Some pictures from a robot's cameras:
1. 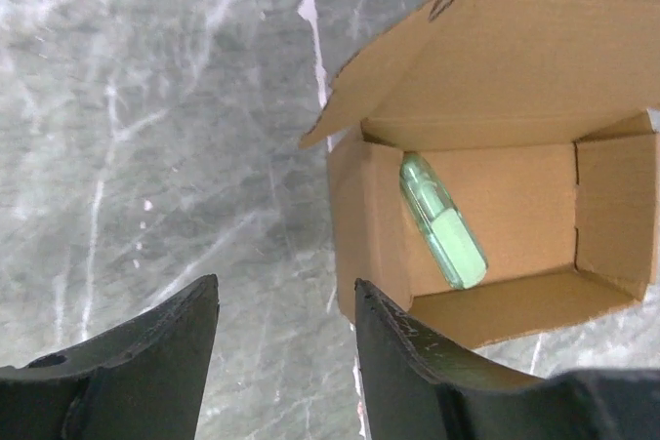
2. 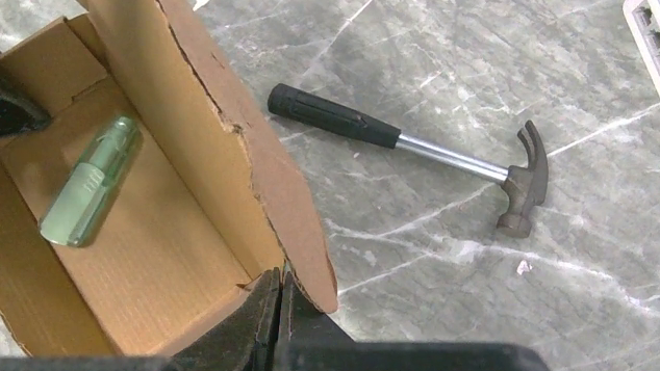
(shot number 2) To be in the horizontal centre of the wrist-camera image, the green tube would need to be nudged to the right.
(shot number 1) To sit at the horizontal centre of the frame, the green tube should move left.
